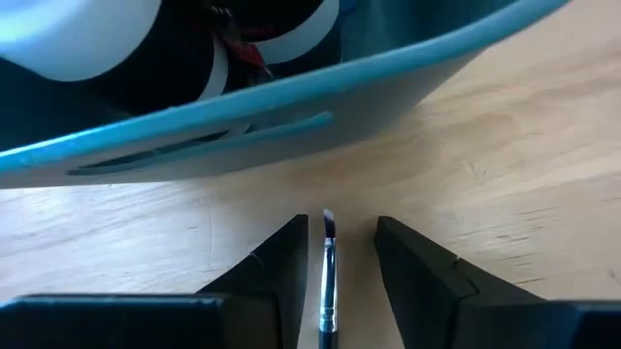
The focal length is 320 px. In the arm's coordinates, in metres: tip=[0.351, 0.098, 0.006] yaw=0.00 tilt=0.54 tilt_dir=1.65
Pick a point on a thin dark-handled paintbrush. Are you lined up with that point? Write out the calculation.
Thin dark-handled paintbrush: at (328, 281)
Going straight down, the gripper lands at: (341, 231)
Error right in the image ~ -0.005 m
Error up in the image ~ -0.016 m
Image right, in the arm's axes = (cos(yaw), sin(yaw)) = (cos(0.00), sin(0.00)) = (1.000, 0.000)
Image up, in the arm's axes = (-sin(yaw), cos(yaw)) = (0.000, 1.000)
Move = error right * image right + error up * image up = -0.005 * (1.000, 0.000) + (-0.016) * (0.000, 1.000) = (-0.005, -0.016) m
Target = tip + move = (0.351, 0.098) + (-0.005, -0.016) = (0.346, 0.082) m
Distance to move = sqrt((-0.005)**2 + (-0.016)**2) = 0.017 m
Lined up (within 0.02 m)? 0.017 < 0.02, so yes
